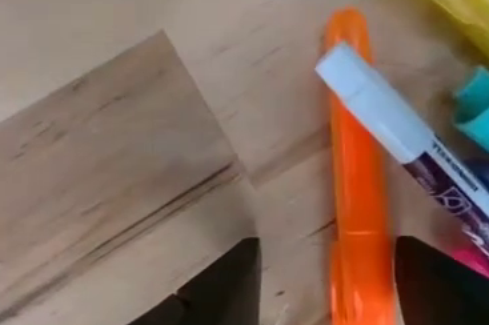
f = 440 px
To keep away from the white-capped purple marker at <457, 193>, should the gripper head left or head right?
Left.

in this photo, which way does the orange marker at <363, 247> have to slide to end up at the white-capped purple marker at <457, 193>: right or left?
Right.

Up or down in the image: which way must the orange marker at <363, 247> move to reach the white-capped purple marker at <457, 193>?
Up.

